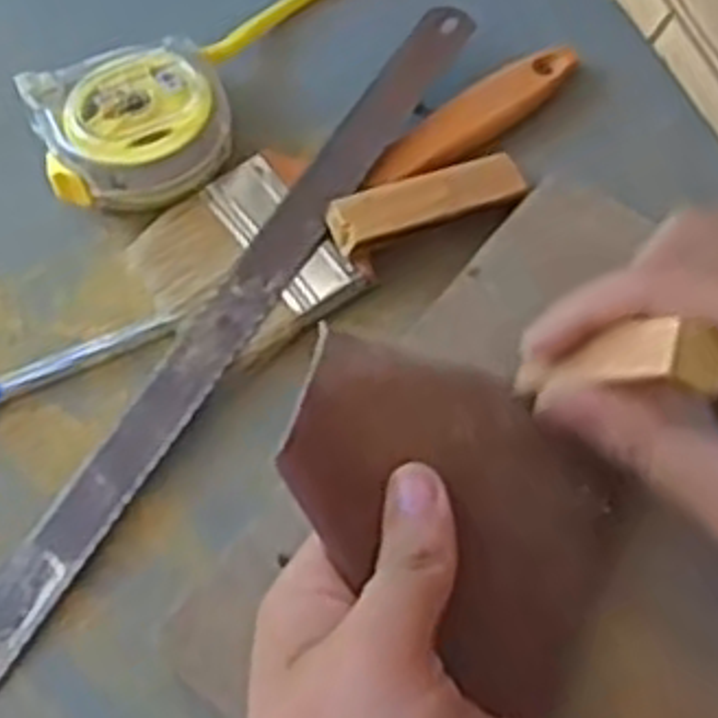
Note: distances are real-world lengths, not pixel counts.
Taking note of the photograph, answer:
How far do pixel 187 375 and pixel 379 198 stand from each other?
0.09 meters

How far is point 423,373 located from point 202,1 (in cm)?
84.3

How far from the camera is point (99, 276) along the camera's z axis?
1.496 feet

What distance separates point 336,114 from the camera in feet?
1.60

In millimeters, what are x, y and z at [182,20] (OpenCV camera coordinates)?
(-159, -305, 1118)

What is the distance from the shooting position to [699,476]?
337mm

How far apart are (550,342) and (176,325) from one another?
14.2 cm

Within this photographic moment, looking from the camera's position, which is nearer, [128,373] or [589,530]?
[589,530]

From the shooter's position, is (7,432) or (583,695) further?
(7,432)

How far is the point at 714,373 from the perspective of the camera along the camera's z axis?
12.69 inches

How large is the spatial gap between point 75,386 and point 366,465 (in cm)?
13.6

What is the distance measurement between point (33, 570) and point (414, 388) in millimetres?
140

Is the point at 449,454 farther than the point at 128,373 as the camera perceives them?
No

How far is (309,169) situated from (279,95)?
0.05 meters

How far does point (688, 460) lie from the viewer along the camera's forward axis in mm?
340

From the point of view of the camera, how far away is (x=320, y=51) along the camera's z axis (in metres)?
0.51

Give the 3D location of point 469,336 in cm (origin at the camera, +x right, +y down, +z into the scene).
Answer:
(3.6, -0.8, 41.8)

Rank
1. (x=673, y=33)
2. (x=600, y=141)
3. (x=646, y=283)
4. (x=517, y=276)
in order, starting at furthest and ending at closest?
(x=673, y=33)
(x=600, y=141)
(x=517, y=276)
(x=646, y=283)

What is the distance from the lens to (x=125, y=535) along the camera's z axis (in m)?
0.42

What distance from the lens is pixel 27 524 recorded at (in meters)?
0.41

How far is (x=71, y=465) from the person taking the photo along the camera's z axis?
42.2cm

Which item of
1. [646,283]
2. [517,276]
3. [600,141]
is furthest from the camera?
[600,141]

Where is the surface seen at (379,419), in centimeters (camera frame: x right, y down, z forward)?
(0.6, 1.7, 35.4)
